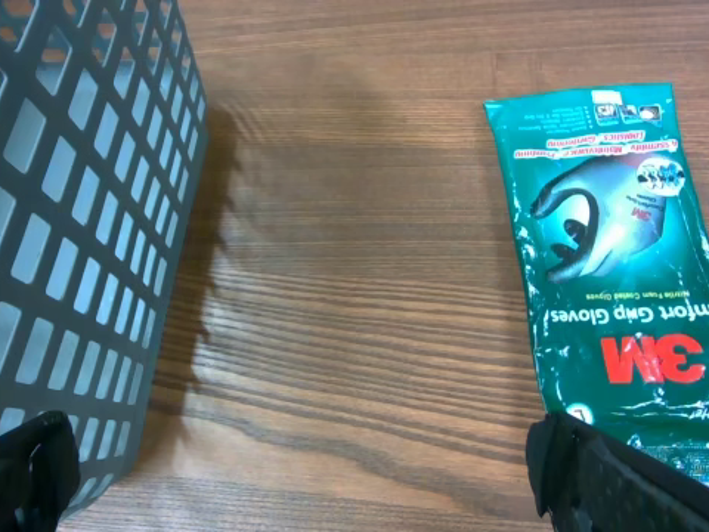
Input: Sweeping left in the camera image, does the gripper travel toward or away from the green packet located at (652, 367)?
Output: away from
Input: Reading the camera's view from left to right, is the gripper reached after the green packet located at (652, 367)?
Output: no
